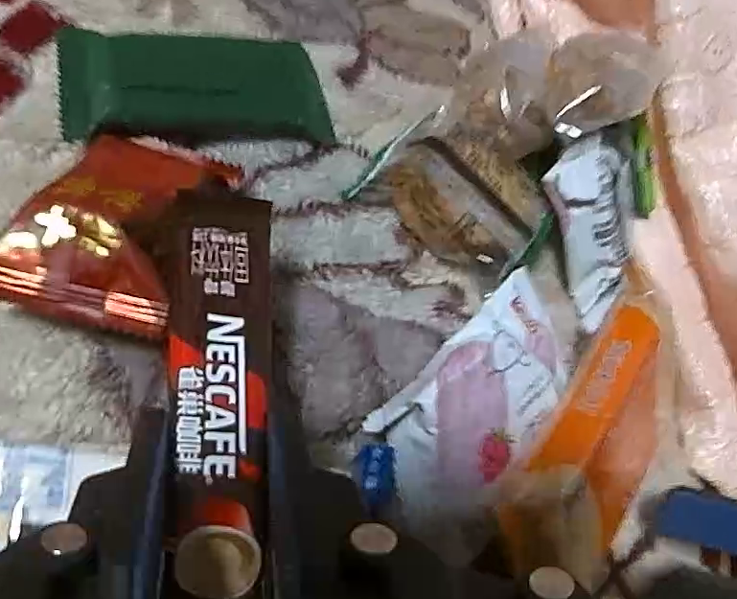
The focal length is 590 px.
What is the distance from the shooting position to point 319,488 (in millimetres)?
94

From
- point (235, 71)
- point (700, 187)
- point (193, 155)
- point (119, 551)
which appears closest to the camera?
point (119, 551)

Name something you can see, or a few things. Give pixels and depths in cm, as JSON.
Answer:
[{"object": "dark brown Nescafe coffee stick", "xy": [223, 286], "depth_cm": 13.1}, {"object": "pink strawberry packet", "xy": [482, 392], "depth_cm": 16.2}, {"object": "green wrapper", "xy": [189, 88], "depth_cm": 18.1}, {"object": "red packet", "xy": [80, 239], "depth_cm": 12.8}]

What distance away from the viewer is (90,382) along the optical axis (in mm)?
137

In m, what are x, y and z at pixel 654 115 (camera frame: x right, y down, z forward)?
(0.143, -0.083, 0.252)

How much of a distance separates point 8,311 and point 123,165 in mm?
53

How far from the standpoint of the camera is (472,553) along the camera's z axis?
0.15m

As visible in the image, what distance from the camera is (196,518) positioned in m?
0.10

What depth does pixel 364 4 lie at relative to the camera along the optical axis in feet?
0.86

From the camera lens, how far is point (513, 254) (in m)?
0.19

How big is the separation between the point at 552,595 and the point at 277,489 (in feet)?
0.16

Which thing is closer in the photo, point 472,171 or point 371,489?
point 371,489

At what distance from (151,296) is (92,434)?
0.137 feet

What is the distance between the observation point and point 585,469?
14.8 centimetres

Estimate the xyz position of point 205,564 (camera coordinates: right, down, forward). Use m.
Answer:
(-0.027, 0.048, 0.095)

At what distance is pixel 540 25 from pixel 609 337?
190 mm

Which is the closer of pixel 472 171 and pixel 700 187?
pixel 472 171

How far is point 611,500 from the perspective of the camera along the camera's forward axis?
15.3cm
